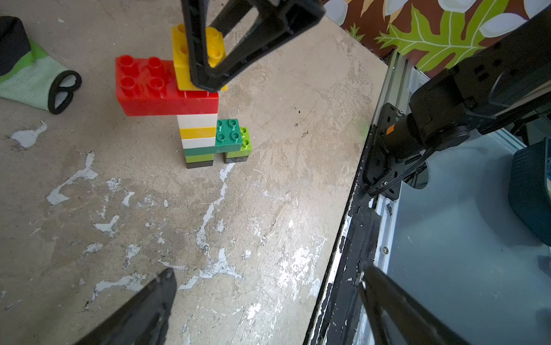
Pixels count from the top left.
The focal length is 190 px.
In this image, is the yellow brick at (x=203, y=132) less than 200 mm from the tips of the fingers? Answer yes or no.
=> Yes.
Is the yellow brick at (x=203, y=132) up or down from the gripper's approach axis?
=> Up.
